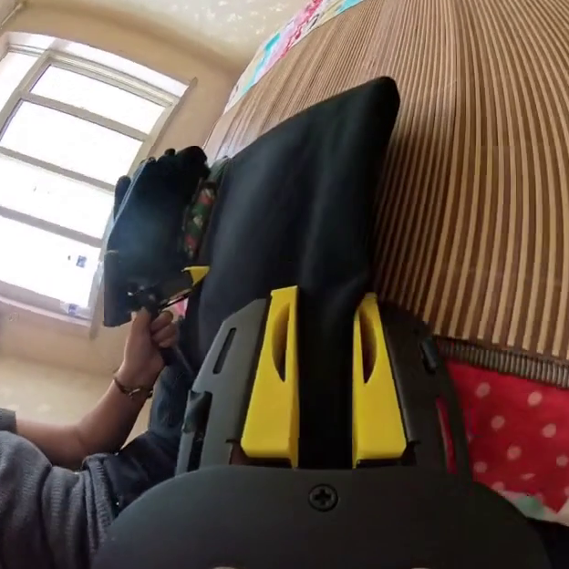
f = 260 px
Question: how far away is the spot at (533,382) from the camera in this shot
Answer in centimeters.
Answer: The depth is 10.5 cm.

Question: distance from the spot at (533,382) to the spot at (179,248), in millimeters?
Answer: Somewhere around 780 mm.

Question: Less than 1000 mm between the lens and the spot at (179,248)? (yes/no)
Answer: yes

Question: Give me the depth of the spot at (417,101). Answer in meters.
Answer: It's 0.245 m away.

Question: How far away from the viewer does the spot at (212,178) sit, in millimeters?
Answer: 747 mm from the camera.

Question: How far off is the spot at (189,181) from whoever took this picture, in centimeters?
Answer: Roughly 72.1 cm.

